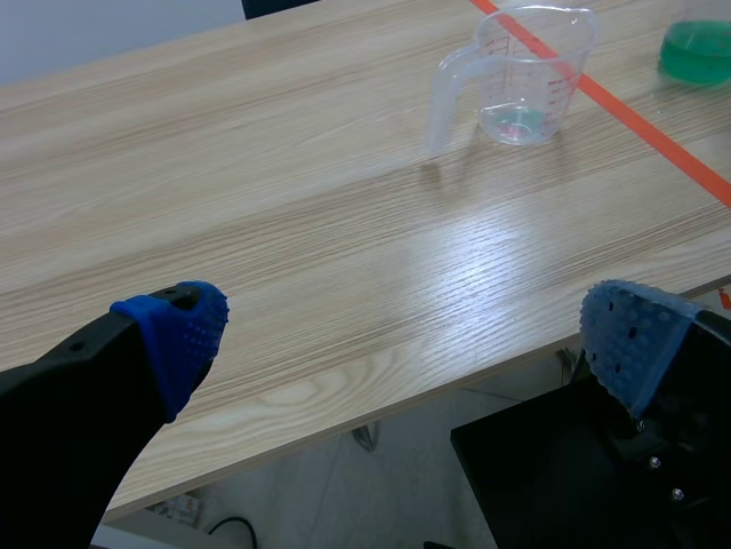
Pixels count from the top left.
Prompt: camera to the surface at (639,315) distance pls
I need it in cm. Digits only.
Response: 9.2

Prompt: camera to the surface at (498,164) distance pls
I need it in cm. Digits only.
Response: 39.0

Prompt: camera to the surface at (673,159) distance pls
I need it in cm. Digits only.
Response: 36.9

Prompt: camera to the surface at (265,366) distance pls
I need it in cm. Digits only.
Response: 30.1

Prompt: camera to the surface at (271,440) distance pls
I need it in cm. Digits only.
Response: 27.1

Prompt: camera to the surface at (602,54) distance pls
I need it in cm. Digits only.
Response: 47.2

